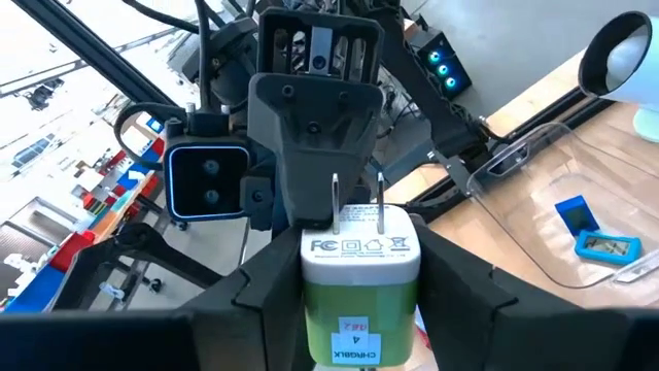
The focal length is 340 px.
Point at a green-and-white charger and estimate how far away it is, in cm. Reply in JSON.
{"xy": [359, 289], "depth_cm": 8.9}
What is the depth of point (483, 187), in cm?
65.7
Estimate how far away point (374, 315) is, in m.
0.09
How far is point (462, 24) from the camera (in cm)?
339.5
